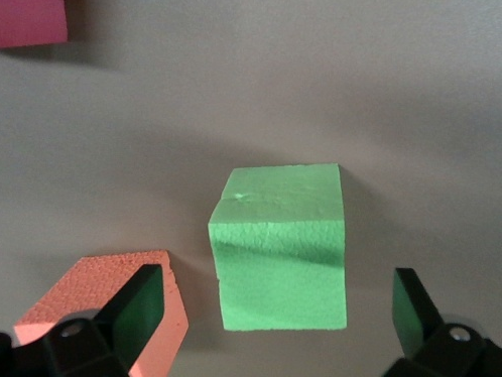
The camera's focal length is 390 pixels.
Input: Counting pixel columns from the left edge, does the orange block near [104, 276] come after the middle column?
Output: no
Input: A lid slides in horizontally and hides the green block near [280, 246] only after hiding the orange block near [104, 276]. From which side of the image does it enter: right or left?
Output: left
